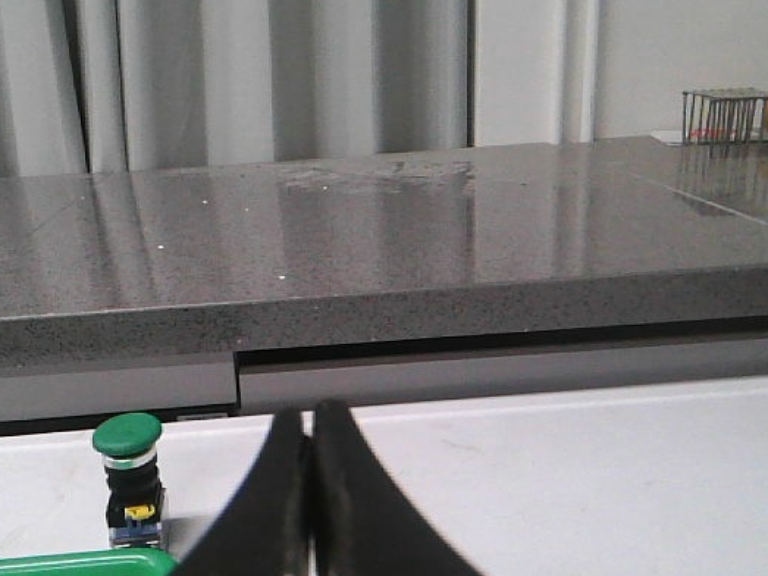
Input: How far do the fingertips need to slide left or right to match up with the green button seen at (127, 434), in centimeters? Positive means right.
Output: -10.2
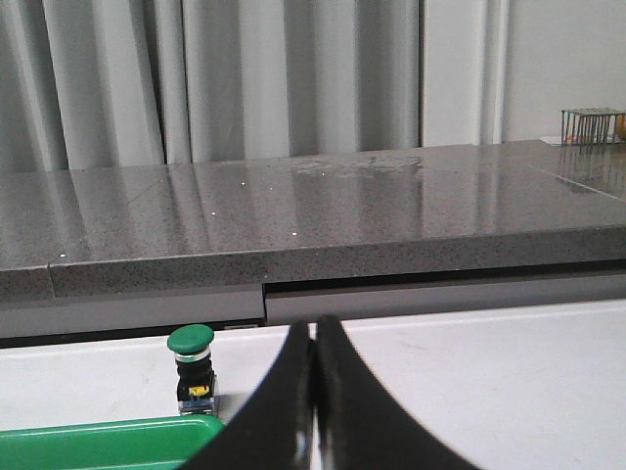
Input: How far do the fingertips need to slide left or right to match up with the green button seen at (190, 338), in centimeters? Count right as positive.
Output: -10.4
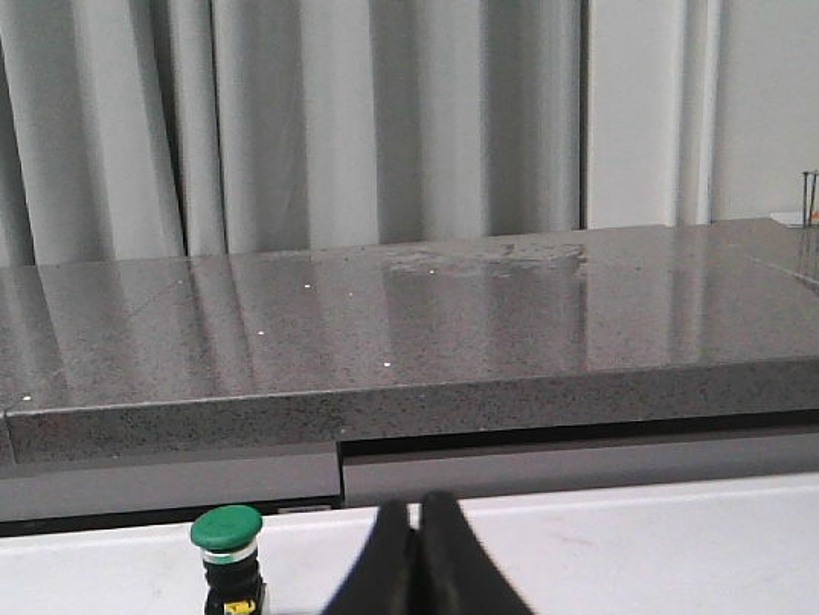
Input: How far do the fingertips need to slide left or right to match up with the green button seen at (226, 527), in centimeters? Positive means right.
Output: -10.2
